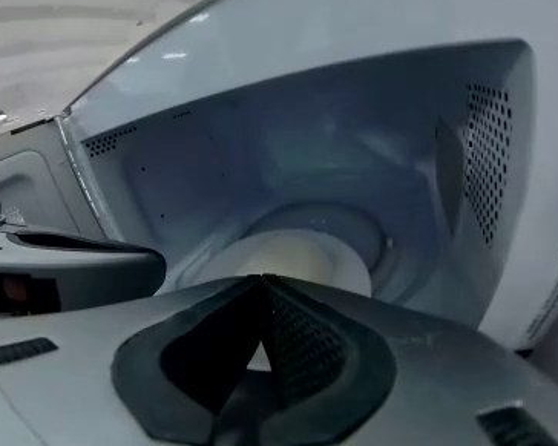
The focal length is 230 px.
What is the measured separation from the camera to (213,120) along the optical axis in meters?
0.315

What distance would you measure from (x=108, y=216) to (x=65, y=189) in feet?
0.165

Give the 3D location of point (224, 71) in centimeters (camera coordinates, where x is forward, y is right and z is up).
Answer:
(6.6, -1.9, 5.1)

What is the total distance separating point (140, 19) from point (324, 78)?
5.472m

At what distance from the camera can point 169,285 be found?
0.839ft

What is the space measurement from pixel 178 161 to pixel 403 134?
1.006 feet

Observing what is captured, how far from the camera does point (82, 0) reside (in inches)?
70.66

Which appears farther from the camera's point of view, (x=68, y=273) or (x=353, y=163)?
(x=353, y=163)

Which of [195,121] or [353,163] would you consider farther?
[353,163]

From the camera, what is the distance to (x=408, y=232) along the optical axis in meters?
0.239

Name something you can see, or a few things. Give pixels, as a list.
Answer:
- plate [296, 259]

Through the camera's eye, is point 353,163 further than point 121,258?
Yes

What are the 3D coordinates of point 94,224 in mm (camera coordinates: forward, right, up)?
(195, -182, -11)

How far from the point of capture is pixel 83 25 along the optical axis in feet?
7.425

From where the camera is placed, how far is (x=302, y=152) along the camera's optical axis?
37.2 centimetres

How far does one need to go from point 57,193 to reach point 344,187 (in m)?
0.350

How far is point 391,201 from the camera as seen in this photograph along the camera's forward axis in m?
0.286

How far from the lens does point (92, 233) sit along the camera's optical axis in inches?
7.73
